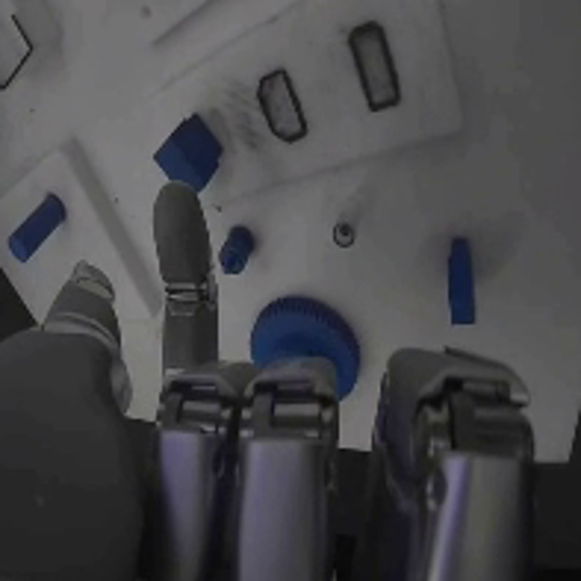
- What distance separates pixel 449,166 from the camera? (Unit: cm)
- approx. 15.8 centimeters
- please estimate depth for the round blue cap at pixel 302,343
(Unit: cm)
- approx. 22.0 centimeters
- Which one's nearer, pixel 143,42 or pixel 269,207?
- pixel 143,42
